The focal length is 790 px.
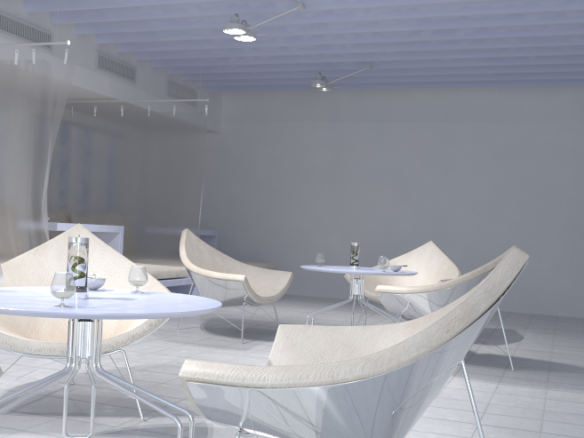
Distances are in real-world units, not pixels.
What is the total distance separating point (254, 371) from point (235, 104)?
28.4 feet

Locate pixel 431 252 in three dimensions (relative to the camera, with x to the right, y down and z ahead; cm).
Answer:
(117, 29, 666)

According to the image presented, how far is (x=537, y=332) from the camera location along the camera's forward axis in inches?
273

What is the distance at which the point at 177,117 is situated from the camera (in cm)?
751

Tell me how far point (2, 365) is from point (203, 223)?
6.23m

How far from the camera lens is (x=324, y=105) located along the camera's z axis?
9730 millimetres

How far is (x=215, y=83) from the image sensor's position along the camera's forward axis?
9.34 meters

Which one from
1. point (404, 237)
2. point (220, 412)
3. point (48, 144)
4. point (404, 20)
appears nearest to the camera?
point (220, 412)

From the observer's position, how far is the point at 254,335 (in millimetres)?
5750

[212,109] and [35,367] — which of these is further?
[212,109]

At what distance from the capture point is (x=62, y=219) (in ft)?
25.9

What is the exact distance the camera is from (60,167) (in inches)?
312

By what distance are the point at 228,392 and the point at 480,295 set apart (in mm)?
618

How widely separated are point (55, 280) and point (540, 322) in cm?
657

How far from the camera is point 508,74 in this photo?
27.1ft

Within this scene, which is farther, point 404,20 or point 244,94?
point 244,94

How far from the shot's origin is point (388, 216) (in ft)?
30.9

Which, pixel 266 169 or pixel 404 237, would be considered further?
pixel 266 169

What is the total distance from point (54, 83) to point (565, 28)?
3.98 metres

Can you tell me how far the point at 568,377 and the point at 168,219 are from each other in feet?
13.6

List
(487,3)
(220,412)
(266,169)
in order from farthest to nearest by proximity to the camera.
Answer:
1. (266,169)
2. (487,3)
3. (220,412)

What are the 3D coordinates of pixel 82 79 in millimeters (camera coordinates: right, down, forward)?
(-1926, -1279, 7245)

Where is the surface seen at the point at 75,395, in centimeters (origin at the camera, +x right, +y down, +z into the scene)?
(-96, 78, 342)
